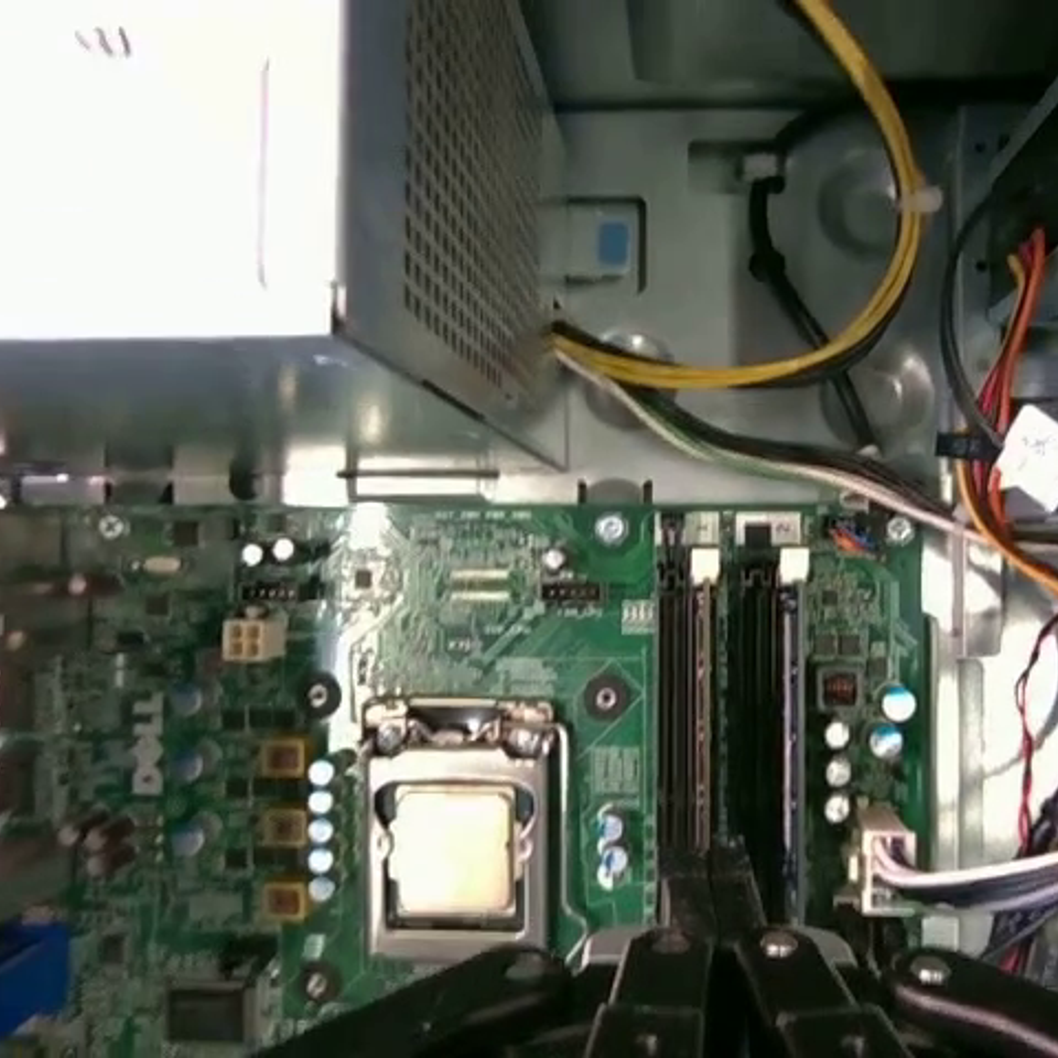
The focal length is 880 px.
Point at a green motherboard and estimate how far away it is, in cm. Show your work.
Position in the image: (364, 743)
Edges: (24, 783), (926, 774)
Size in pixels = sqrt((926 - 24)**2 + (783 - 774)**2) = 902 px
Physical size ~ 23.4 cm
Depth = focal length * physical size / size in pixels = 880 * 23.4 / 902 = 22.8 cm
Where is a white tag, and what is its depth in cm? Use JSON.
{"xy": [1045, 457], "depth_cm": 14.1}
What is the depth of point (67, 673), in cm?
22.9
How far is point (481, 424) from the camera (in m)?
0.146
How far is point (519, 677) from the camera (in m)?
0.224
